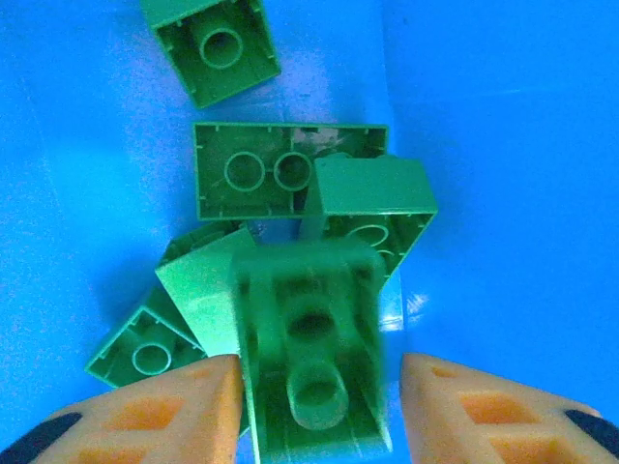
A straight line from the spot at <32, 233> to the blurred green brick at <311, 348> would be 9.9 centimetres long.
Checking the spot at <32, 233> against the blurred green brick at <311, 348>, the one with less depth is the blurred green brick at <311, 348>.
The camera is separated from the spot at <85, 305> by 13.8 centimetres.
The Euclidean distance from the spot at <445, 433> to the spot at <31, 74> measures 15.4 centimetres.
